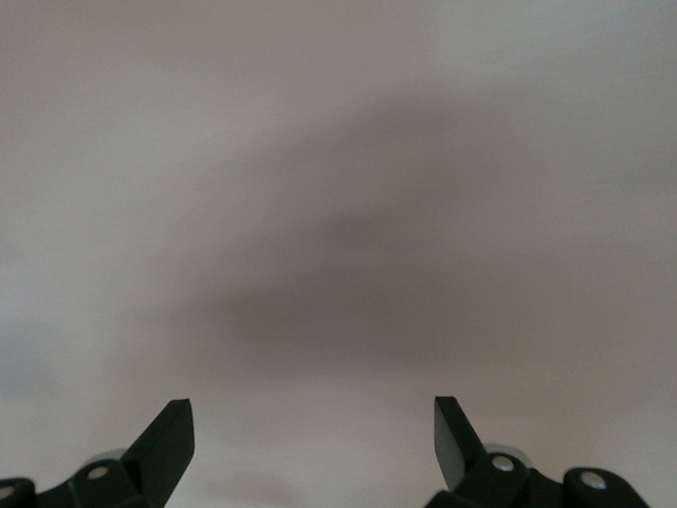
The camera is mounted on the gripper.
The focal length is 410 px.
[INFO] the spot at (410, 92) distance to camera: 12.9 inches
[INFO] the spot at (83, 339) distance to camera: 21.1 inches
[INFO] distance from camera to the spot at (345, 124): 13.8 inches
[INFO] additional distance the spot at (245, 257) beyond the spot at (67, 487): 12.8 inches
